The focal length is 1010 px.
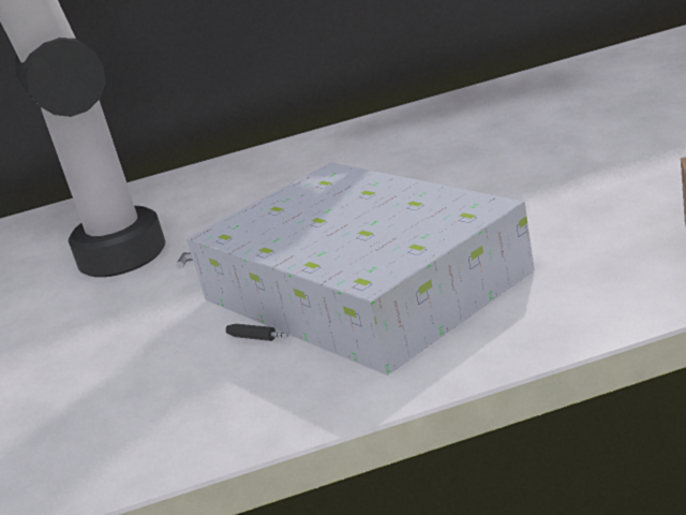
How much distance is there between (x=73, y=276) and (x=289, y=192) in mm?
232

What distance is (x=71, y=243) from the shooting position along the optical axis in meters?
0.904

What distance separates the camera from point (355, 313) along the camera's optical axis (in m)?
0.657

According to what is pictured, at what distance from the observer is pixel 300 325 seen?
2.357 ft

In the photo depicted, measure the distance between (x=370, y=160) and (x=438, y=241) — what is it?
344mm

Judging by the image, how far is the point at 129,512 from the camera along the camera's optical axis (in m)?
0.596

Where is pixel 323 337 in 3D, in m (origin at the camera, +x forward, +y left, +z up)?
(0.702, 0.014, -0.056)

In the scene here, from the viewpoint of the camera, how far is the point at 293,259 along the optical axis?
717 mm

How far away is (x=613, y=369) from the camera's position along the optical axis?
2.093 ft

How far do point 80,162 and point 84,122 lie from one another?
3.5cm

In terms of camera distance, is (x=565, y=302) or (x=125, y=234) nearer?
(x=565, y=302)

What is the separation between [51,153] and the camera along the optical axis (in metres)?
1.164

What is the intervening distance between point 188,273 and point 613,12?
68.7 cm

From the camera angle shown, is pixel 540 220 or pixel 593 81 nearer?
pixel 540 220

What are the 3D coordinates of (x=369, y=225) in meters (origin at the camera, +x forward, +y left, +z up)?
(0.740, -0.019, 0.023)

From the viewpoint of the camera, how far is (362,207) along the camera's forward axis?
2.534 feet

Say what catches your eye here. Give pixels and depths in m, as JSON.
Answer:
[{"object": "box", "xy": [364, 261], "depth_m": 0.689}, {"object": "plug", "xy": [254, 332], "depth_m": 0.736}]

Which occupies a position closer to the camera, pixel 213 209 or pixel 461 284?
pixel 461 284
